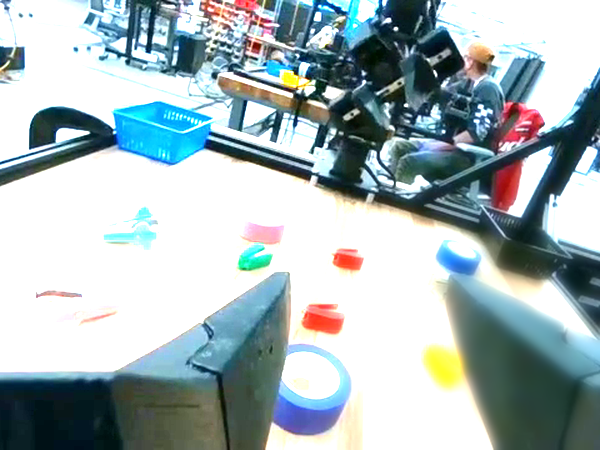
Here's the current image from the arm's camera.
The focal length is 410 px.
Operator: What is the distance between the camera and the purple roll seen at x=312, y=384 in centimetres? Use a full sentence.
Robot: The depth of the purple roll seen at x=312, y=384 is 31.5 centimeters.
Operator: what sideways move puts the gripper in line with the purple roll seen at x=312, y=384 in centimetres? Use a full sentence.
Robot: The side-to-side move that centers the gripper on the purple roll seen at x=312, y=384 is 2.9 centimeters left.
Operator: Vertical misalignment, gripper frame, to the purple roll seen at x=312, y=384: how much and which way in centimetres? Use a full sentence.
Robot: Relative to where the jaws point in the wrist view, the purple roll seen at x=312, y=384 is 16.6 centimeters down.
